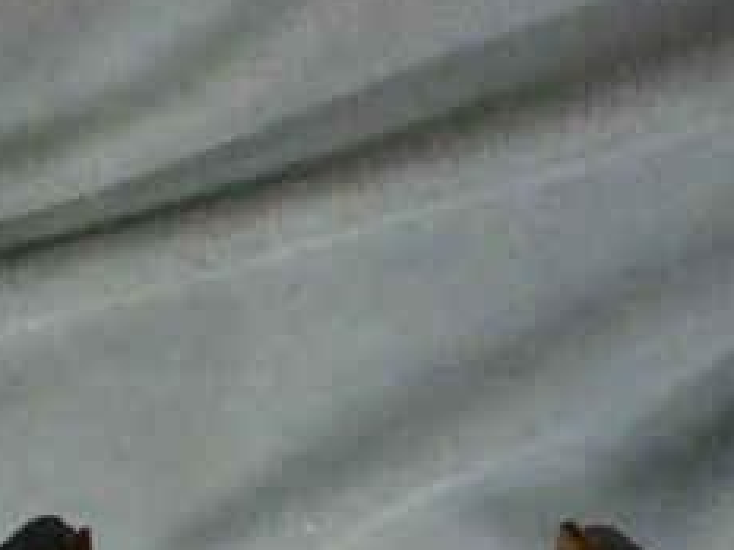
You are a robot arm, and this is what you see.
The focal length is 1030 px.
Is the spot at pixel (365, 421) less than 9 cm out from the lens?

No

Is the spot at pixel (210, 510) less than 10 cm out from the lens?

No

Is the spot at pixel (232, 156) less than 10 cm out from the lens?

No

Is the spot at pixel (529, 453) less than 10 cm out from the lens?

No

